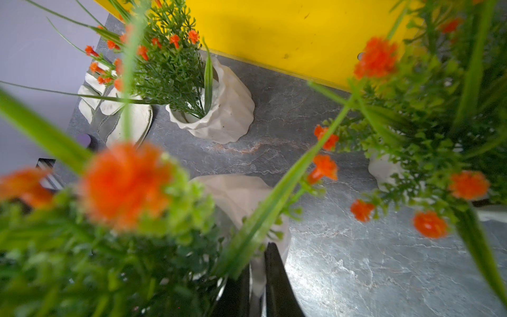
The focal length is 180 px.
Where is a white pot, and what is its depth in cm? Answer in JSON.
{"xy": [228, 120], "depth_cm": 20.5}
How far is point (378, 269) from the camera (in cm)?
18.2
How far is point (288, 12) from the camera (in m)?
0.239
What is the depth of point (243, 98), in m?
0.219
